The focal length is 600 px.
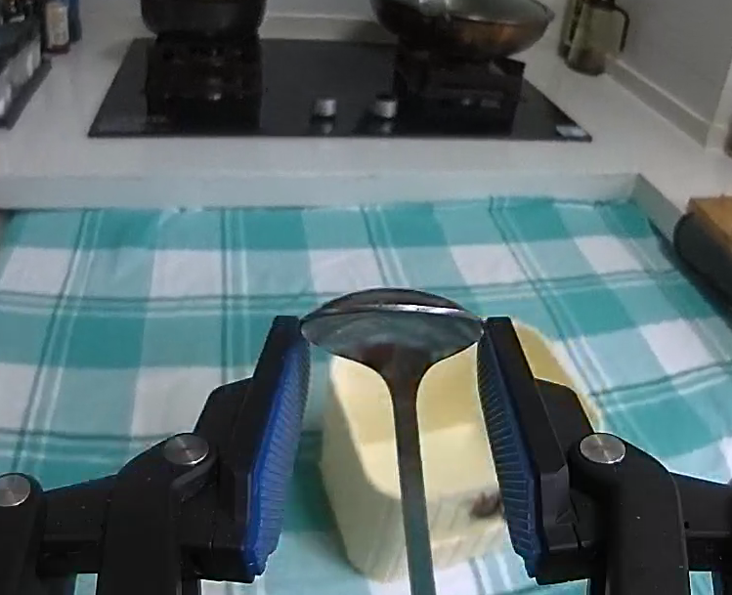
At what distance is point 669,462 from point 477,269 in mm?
311

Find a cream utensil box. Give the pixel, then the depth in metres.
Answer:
(365, 472), 0.333 metres

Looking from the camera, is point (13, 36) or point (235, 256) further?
point (13, 36)

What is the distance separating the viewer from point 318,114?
802 millimetres

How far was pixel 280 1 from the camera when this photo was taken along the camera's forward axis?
1.087 metres

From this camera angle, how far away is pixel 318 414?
50.7 centimetres

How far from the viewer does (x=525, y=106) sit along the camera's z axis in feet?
3.086

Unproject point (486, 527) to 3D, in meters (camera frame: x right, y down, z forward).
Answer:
(0.076, 0.154, 0.374)

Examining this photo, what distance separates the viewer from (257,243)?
26.52 inches

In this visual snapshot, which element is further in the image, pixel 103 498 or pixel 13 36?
pixel 13 36

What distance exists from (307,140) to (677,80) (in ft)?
2.336

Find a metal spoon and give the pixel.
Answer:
(394, 331)

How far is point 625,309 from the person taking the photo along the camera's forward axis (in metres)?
0.650

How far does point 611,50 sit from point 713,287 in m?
0.680

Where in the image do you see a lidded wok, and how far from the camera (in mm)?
(456, 14), 779 mm

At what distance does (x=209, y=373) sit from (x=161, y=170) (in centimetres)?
28.0

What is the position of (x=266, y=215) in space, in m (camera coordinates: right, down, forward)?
(-0.119, -0.096, 0.712)

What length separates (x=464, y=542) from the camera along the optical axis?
0.386m

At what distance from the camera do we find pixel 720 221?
67.4cm

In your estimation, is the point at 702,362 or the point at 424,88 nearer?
the point at 702,362
